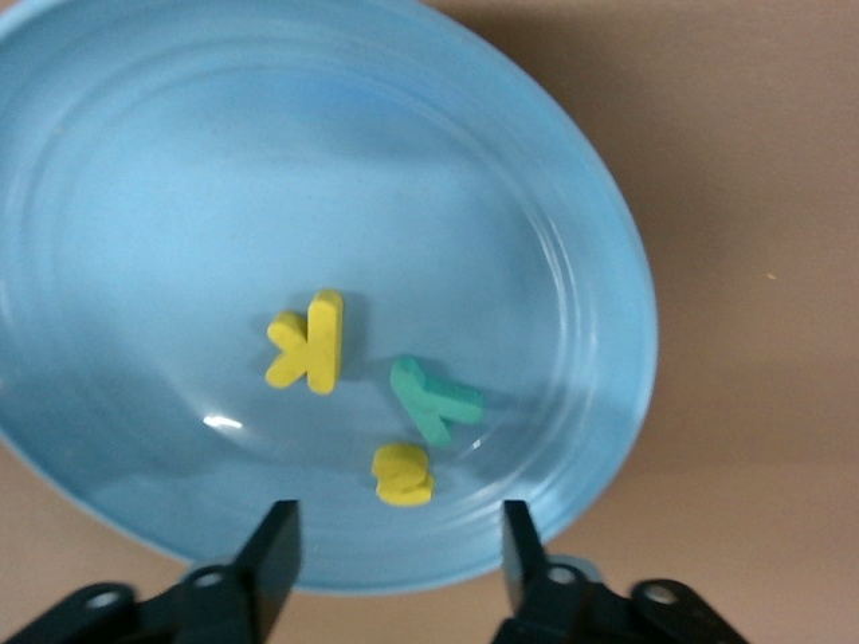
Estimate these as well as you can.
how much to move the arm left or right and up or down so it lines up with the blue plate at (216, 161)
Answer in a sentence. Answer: Getting the TCP in line with the blue plate at (216, 161) takes 4.5 centimetres left and 10.7 centimetres up.
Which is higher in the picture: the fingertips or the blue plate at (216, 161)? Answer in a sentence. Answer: The blue plate at (216, 161) is higher in the picture.
